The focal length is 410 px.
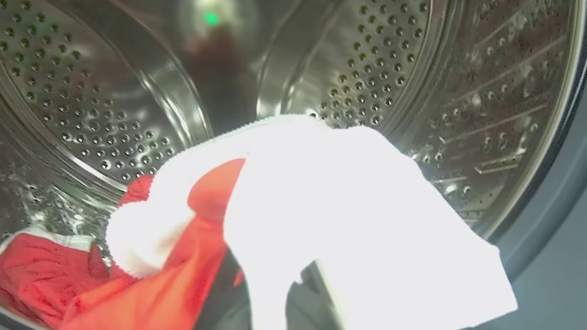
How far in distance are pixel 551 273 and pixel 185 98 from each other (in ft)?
1.269

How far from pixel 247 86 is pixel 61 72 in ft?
0.673

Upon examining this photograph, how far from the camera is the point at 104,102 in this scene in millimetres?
452

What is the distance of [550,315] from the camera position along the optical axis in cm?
15.9

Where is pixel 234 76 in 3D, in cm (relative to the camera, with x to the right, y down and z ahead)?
(-6.4, -9.4, 44.2)

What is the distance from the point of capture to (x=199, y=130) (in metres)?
0.468

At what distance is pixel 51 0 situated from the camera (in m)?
0.405

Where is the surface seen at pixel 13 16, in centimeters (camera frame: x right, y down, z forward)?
(-29.0, -15.4, 40.7)

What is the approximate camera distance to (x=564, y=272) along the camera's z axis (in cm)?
15.9

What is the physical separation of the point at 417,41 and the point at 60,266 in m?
0.393

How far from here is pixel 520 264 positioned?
17.9cm

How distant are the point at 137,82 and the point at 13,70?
135 millimetres

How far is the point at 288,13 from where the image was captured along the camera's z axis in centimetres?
42.3

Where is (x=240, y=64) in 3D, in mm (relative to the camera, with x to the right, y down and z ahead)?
(-57, -106, 437)

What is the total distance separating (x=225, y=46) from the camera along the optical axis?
1.412 feet

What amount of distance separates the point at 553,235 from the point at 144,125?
414 mm

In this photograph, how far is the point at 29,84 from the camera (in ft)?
1.430

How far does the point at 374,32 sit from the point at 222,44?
6.28 inches
